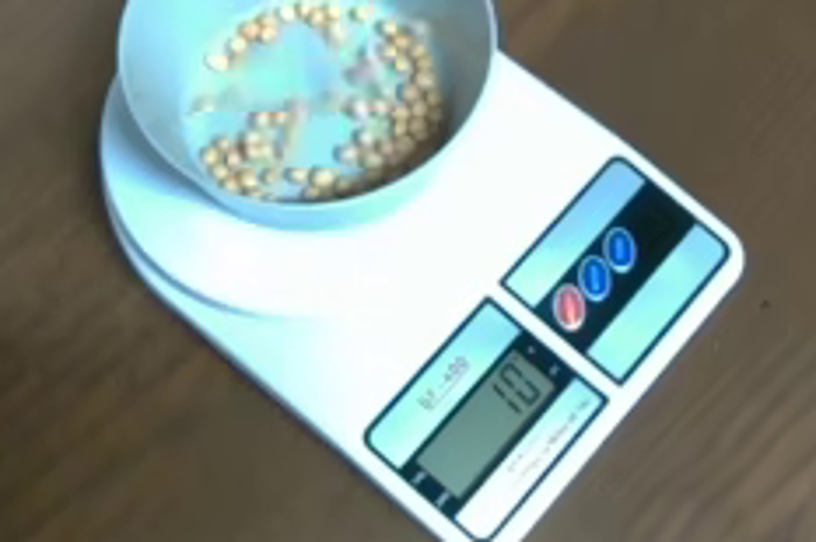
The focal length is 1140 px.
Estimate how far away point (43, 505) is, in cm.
39.8
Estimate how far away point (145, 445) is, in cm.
40.5
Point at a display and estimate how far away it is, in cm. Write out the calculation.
Position in the image: (509, 400)
Endpoints: (439, 478), (535, 367)
Apparent size = sqrt((535 - 439)^2 + (478 - 367)^2) = 147 px
Actual size ≈ 5.1 cm
Depth = focal length * actual size / apparent size = 1140 * 5.1 / 147 = 39.6 cm
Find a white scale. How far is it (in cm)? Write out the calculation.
Position in the image: (460, 330)
Endpoints: (259, 382), (524, 70)
Apparent size = sqrt((524 - 259)^2 + (382 - 70)^2) = 409 px
Actual size ≈ 15.3 cm
Depth = focal length * actual size / apparent size = 1140 * 15.3 / 409 = 42.6 cm
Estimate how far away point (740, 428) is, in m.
0.403
